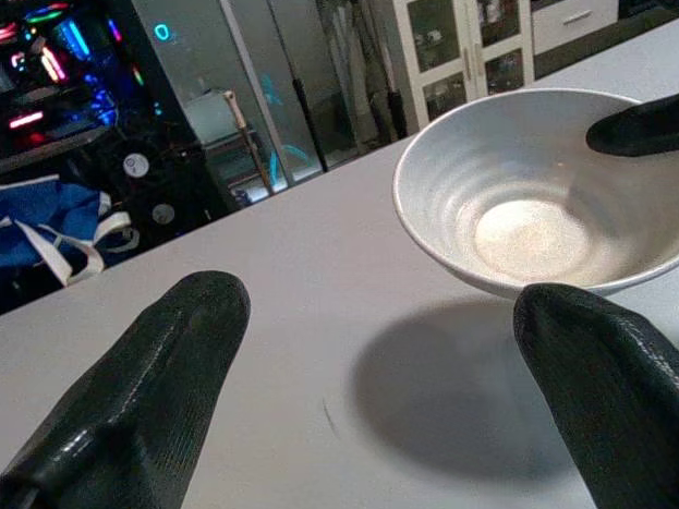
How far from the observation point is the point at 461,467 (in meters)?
0.23

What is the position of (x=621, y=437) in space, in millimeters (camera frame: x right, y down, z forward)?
(43, 28, 67)

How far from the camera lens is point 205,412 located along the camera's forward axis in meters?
0.08

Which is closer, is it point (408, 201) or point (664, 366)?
point (664, 366)

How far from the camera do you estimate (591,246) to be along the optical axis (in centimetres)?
25.2

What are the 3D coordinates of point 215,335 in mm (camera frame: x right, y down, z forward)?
(-24, 15, 85)

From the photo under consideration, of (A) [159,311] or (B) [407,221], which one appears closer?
(A) [159,311]

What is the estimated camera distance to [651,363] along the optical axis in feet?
0.20

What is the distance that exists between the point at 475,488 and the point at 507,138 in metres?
0.21

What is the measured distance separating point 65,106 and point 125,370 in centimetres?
117.5

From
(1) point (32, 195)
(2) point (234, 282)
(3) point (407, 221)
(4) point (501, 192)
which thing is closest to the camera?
(2) point (234, 282)

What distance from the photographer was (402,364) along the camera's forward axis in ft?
0.99

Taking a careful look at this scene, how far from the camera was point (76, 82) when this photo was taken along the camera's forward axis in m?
1.03

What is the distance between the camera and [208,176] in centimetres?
97.0

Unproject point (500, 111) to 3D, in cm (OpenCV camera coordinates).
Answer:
(10.2, -9.0, 27.8)

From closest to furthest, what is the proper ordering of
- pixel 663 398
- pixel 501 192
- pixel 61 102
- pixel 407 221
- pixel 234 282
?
pixel 663 398 < pixel 234 282 < pixel 407 221 < pixel 501 192 < pixel 61 102

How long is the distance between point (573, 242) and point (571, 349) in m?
0.20

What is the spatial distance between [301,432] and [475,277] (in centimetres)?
15.3

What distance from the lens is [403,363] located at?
303 mm

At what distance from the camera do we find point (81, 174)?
857 mm

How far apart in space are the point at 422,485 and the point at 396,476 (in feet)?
0.05

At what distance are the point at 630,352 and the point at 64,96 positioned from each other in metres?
1.21
